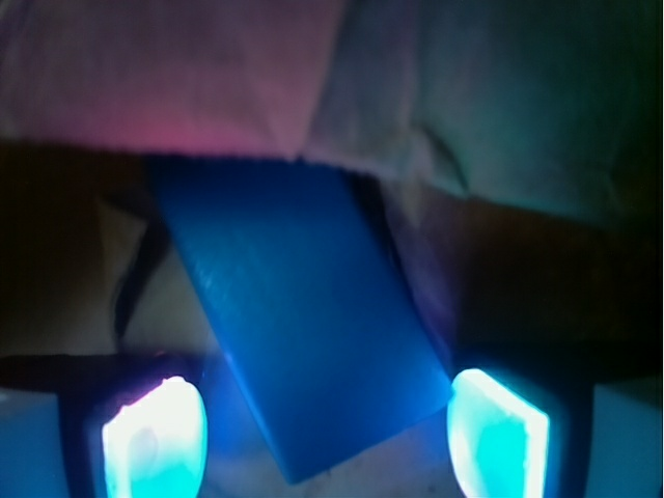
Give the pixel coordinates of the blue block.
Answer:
[306, 322]

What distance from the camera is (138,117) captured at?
0.265ft

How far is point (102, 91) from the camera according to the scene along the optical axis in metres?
0.080

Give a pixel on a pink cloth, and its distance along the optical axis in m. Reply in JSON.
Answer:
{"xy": [175, 84], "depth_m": 0.080}

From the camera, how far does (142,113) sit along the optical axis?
0.265 ft
